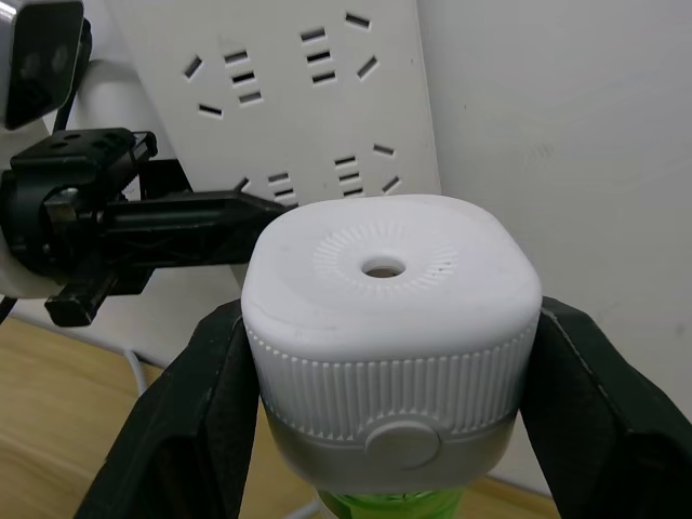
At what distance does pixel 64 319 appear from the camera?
0.408ft

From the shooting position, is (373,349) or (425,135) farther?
(425,135)

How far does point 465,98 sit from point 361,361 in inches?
4.82

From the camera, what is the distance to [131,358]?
0.369 m

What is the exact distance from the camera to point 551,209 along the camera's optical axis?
173 mm

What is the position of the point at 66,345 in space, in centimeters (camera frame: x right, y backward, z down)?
(-26.9, -39.9, 8.3)

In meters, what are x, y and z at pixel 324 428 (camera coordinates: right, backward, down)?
(-0.004, -0.074, 0.030)

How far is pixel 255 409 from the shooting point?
0.271ft

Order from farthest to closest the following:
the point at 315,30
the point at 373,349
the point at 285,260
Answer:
the point at 315,30
the point at 285,260
the point at 373,349

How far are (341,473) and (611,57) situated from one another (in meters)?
0.148

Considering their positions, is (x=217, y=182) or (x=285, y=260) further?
(x=217, y=182)

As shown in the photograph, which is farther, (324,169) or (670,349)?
(670,349)

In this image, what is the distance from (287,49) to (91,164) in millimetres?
70

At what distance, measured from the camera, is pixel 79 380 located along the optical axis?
36.9 cm

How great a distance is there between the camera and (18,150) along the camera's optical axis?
13.8 centimetres

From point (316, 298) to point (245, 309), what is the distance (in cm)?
1.3

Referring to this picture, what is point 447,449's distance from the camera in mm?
78

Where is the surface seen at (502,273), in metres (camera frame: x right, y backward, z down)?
(0.028, -0.078, 0.003)

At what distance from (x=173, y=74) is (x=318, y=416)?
11.5 cm

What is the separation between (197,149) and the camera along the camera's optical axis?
14.5 cm

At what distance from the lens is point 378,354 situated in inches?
2.61

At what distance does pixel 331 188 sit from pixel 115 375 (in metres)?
0.323

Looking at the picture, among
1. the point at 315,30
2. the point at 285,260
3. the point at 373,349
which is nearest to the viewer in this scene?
the point at 373,349
